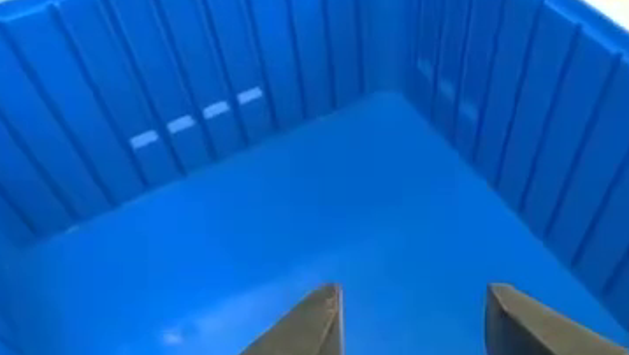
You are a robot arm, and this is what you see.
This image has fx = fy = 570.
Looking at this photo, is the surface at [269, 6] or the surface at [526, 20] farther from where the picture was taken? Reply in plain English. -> The surface at [269, 6], by depth.
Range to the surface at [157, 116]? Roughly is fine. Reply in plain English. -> It's 0.48 m away.
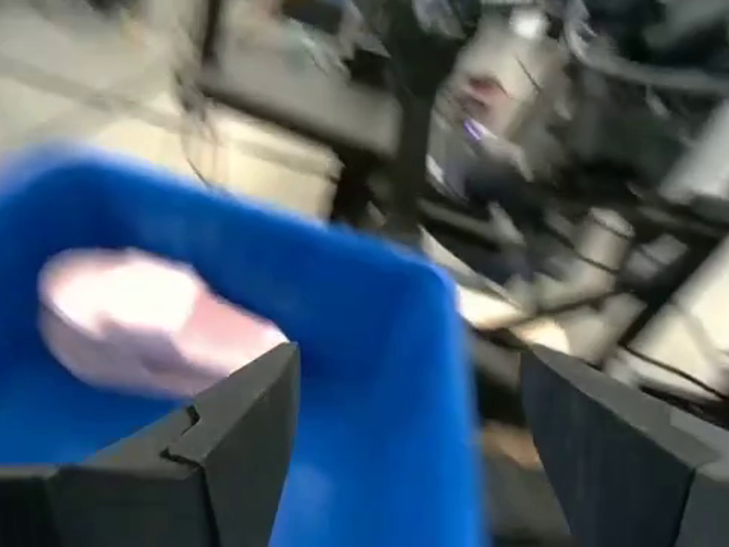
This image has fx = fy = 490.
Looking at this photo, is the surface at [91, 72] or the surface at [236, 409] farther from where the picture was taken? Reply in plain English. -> The surface at [91, 72], by depth.
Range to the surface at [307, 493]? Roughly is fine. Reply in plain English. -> It's 0.50 m away.
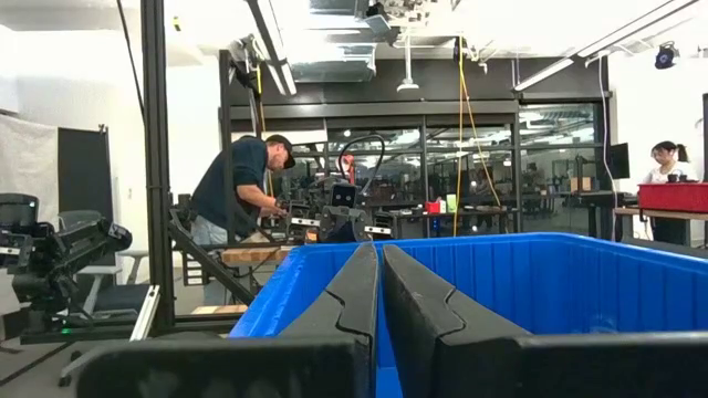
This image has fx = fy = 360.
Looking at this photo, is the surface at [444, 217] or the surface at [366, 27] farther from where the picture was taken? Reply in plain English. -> The surface at [444, 217], by depth.
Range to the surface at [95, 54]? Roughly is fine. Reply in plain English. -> It's 3.81 m away.
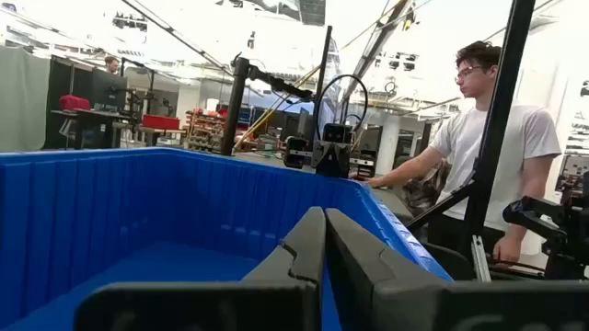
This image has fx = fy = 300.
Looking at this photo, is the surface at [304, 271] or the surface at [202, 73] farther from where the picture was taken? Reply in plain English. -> The surface at [202, 73], by depth.
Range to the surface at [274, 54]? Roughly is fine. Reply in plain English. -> It's 4.82 m away.
